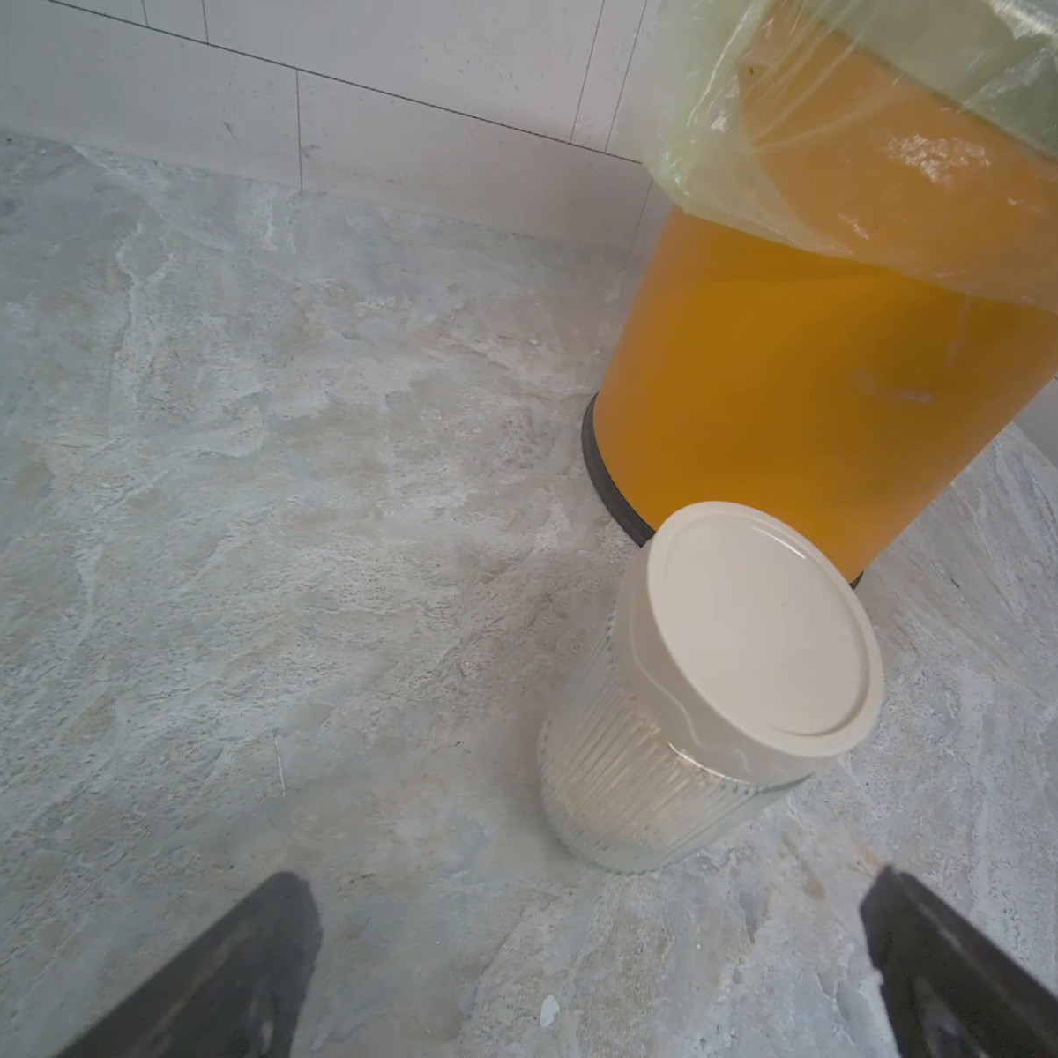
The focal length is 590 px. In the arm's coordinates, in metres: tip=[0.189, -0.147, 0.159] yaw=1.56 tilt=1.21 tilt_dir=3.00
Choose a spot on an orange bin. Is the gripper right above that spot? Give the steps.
Orange bin: at (826, 367)
Where the gripper would land: (454, 1006)
Offset right in the image ≈ 0.121 m
Offset up in the image ≈ 0.219 m
Image right, in the arm's axes = (cos(yaw), sin(yaw)) = (cos(1.56), sin(1.56)) = (0.011, 1.000)
Image up, in the arm's axes = (-sin(yaw), cos(yaw)) = (-1.000, 0.011)
Move = offset right · image right + offset up · image up = 0.121 · (0.011, 1.000) + 0.219 · (-1.000, 0.011) = (-0.218, 0.123) m
Target = tip + move = (0.189, -0.147) + (-0.218, 0.123) = (-0.029, -0.024) m
Distance to move = √((-0.218)² + 0.123²) = 0.250 m
Lined up (within 0.02 m)? 0.250 ≥ 0.02, so no
